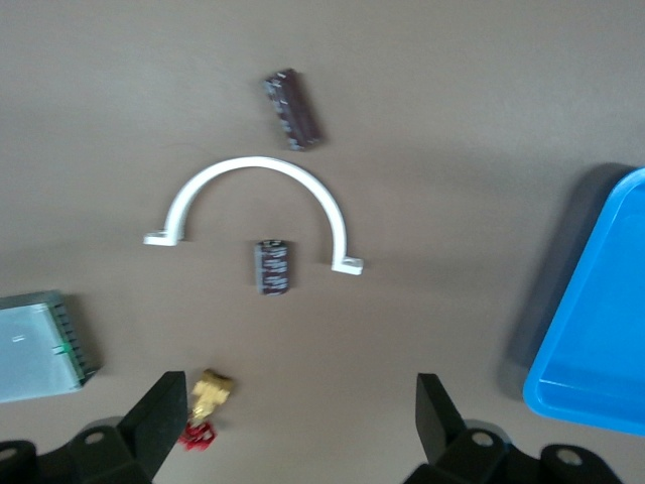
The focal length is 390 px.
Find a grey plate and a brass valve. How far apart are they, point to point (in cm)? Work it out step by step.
Grey plate: pixel (36, 345), depth ≈ 36.9 cm
Brass valve: pixel (208, 403), depth ≈ 40.5 cm
Difference across the image ≈ 16.8 cm
Depth difference = 40.5 − 36.9 = 3.6 cm
Total distance = √(difference across the image² + depth difference²) = √(16.8² + 3.6²) = 17.2 cm
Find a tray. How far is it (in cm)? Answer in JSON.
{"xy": [604, 333], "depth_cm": 40.4}
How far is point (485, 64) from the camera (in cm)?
33.1
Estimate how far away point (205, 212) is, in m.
0.369
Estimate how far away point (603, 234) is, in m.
0.341
